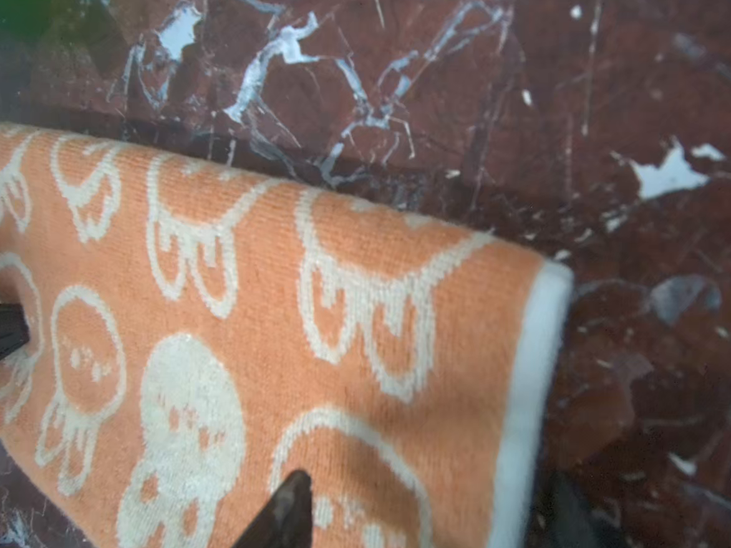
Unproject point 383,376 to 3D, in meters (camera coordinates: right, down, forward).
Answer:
(0.005, 0.021, 0.095)

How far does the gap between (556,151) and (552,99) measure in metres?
0.011

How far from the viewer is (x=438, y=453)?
0.295 feet

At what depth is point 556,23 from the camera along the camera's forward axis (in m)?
0.084

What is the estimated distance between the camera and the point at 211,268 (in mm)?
123

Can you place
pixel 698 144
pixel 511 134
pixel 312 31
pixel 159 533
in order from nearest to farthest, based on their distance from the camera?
pixel 698 144, pixel 511 134, pixel 312 31, pixel 159 533

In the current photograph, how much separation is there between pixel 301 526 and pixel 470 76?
0.328ft

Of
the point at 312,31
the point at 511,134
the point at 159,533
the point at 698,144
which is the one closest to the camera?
the point at 698,144

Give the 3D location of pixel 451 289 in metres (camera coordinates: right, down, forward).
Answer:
(0.017, 0.003, 0.081)

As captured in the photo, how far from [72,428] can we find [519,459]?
171 mm

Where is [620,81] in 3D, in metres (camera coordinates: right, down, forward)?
(0.053, -0.037, 0.079)

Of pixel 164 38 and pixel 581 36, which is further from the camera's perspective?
pixel 164 38

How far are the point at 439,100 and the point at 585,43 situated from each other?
0.035 metres

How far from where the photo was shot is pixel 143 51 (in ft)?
0.537

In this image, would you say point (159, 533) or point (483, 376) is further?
point (159, 533)

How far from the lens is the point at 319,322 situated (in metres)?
0.104

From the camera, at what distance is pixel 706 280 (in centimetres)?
7.4

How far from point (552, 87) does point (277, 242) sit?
7.2 centimetres

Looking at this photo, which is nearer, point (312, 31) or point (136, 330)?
point (312, 31)

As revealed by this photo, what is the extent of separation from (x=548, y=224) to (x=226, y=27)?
118 millimetres

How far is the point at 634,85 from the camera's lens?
0.254 feet

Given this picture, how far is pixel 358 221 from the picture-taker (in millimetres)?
95

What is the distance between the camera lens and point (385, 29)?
10.8cm
